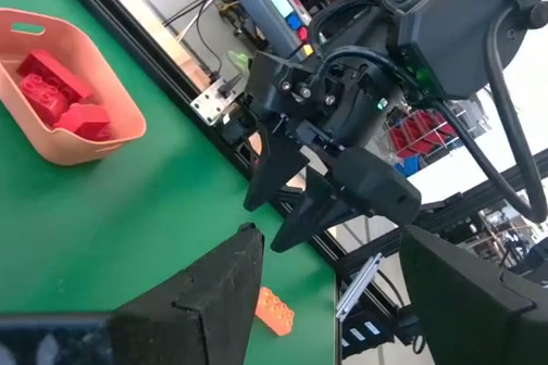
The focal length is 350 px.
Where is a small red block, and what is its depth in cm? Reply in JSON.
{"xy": [84, 120], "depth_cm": 33.9}
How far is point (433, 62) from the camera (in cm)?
19.4
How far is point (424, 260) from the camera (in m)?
0.09
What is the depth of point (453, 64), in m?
0.19
